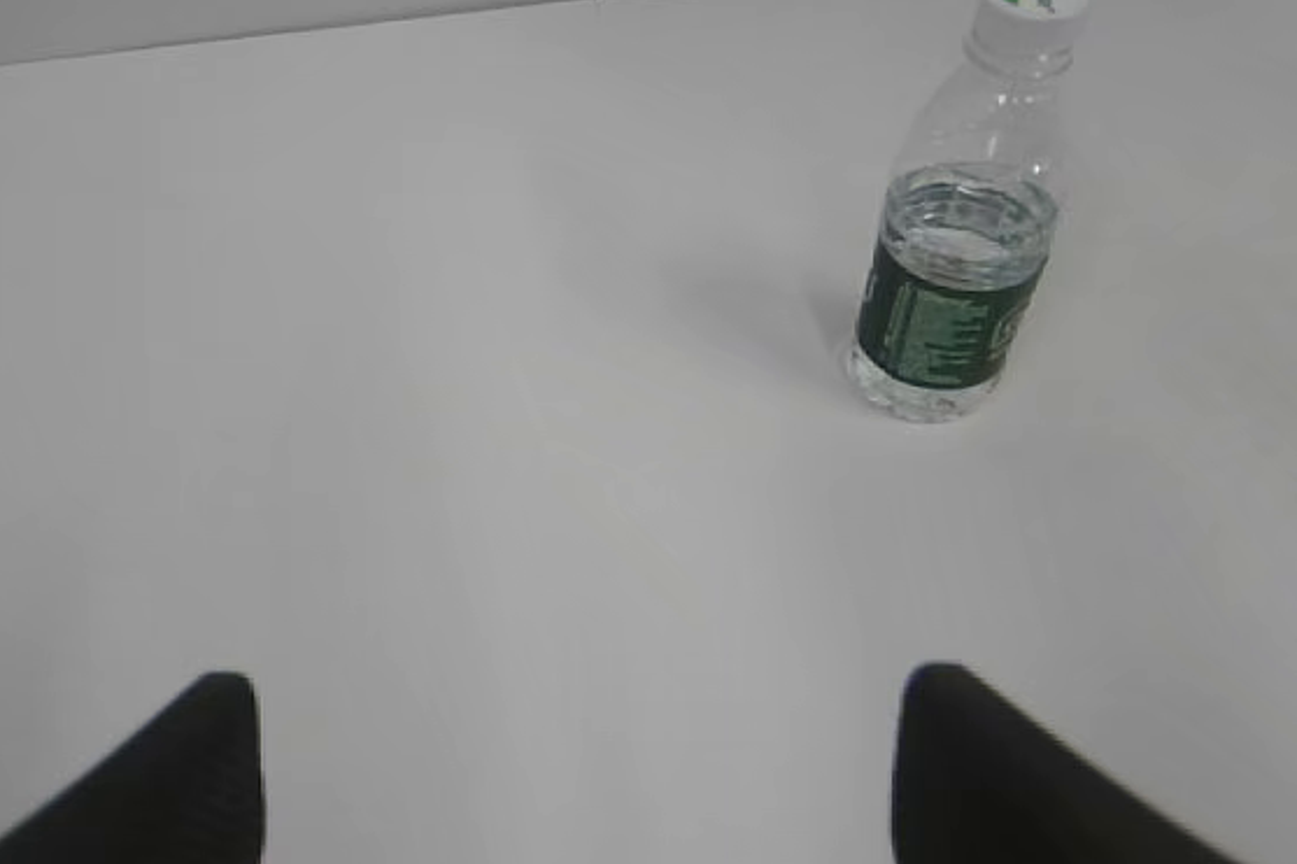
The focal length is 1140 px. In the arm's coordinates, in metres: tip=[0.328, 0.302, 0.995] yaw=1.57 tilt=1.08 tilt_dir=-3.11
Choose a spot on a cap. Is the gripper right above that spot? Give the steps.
Cap: pixel (1035, 1)
Spot straight below the gripper: below the picture
Error right in the picture ≈ 0.140 m
Error up in the picture ≈ 0.280 m
Picture right, in the arm's axes = (cos(yaw), sin(yaw)) = (cos(1.57), sin(1.57)) = (0.001, 1.000)
Picture up, in the arm's axes = (-sin(yaw), cos(yaw)) = (-1.000, 0.001)
Move = error right · picture right + error up · picture up = 0.140 · (0.001, 1.000) + 0.280 · (-1.000, 0.001) = (-0.280, 0.140) m
Target = tip + move = (0.328, 0.302) + (-0.280, 0.140) = (0.048, 0.442) m
Length of the move = √((-0.280)² + 0.140²) = 0.313 m
Lined up (within 0.02 m)? 0.313 ≥ 0.02, so no
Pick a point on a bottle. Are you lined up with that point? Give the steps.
Bottle: pixel (953, 271)
Spot straight below the gripper: below the picture
Error right in the picture ≈ 0.125 m
Error up in the picture ≈ 0.248 m
Picture right, in the arm's axes = (cos(yaw), sin(yaw)) = (cos(1.57), sin(1.57)) = (0.001, 1.000)
Picture up, in the arm's axes = (-sin(yaw), cos(yaw)) = (-1.000, 0.001)
Move = error right · picture right + error up · picture up = 0.125 · (0.001, 1.000) + 0.248 · (-1.000, 0.001) = (-0.248, 0.125) m
Target = tip + move = (0.328, 0.302) + (-0.248, 0.125) = (0.080, 0.427) m
Length of the move = √((-0.248)² + 0.125²) = 0.278 m
Lined up (within 0.02 m)? 0.278 ≥ 0.02, so no
